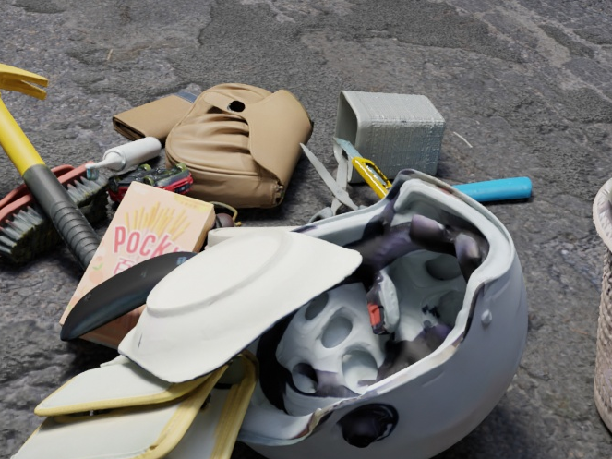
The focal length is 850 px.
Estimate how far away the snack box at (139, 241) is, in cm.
77.3
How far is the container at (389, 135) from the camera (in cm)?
103.5
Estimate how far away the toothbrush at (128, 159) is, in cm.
93.1
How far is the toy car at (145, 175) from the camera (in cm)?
90.8
